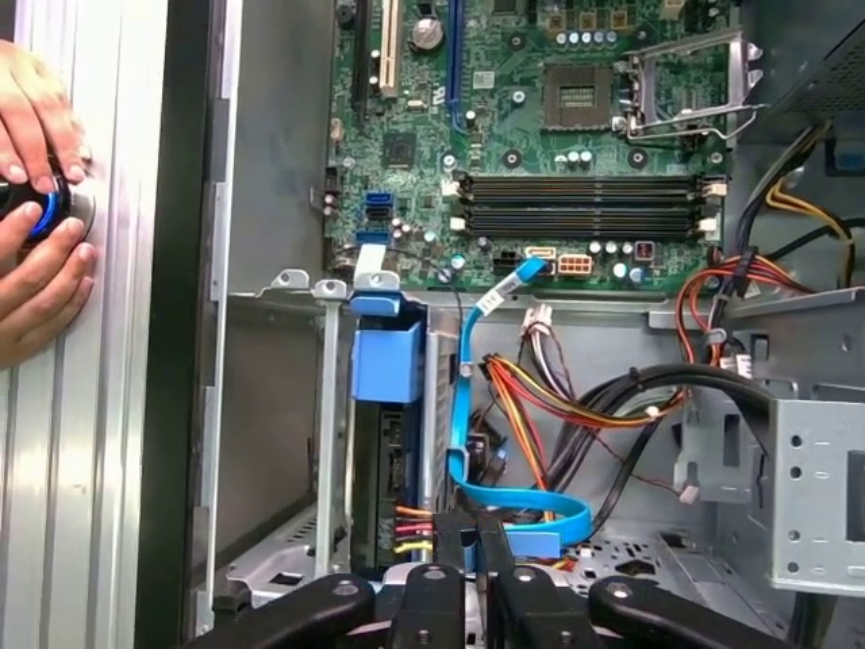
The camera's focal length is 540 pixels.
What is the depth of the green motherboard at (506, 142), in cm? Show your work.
True size ≈ 24.3 cm
Edge pixels: (330, 139), (724, 147)
Size in pixels = √((724 − 330)² + (147 − 139)²) = 394 px
Distance = focal length × true size / size in pixels = 540 × 24.3 / 394 = 33.3 cm
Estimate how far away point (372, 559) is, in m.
0.200
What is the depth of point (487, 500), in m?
0.235
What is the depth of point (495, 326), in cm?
34.3
